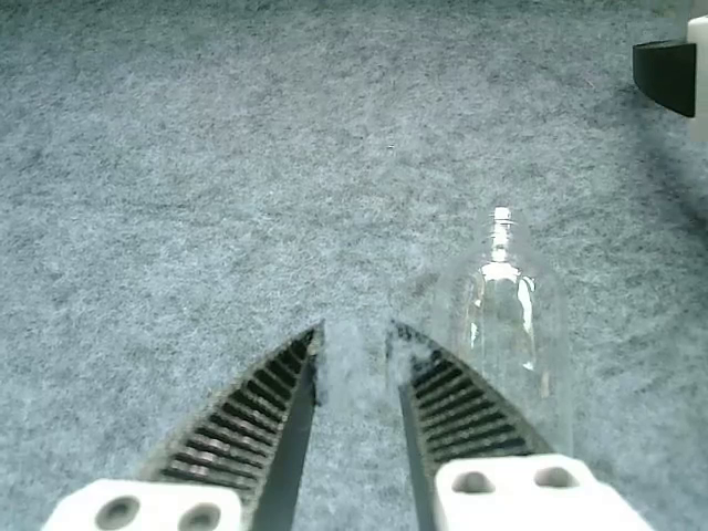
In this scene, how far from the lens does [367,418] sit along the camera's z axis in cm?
17.0

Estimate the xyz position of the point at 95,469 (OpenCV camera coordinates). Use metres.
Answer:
(-0.089, 0.070, 0.171)

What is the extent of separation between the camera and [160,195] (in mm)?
227

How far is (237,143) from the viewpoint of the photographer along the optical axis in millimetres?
237

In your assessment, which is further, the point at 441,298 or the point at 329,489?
the point at 441,298

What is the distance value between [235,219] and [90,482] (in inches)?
4.36

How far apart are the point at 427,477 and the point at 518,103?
7.61 inches

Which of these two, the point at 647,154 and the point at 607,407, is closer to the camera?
the point at 607,407

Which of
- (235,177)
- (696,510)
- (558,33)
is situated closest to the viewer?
(696,510)

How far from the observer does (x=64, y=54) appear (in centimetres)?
28.4

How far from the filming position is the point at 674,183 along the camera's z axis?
0.658 feet

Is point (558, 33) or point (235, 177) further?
point (558, 33)

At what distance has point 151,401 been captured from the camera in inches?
7.11

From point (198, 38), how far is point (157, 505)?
0.875 ft

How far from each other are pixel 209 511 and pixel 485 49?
24.3 cm

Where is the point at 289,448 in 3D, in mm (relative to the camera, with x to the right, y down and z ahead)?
(-13, 37, 100)

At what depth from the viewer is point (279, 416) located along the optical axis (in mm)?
100

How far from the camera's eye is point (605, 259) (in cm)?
18.8

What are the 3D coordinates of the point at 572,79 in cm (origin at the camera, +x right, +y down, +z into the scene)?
(10.1, -8.7, 23.3)

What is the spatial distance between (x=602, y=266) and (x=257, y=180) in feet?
0.480

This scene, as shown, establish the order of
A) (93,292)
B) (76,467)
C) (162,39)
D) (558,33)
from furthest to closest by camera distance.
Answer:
(162,39) → (558,33) → (93,292) → (76,467)

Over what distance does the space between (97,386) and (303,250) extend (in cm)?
9.2

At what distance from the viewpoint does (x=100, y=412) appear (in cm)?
18.1
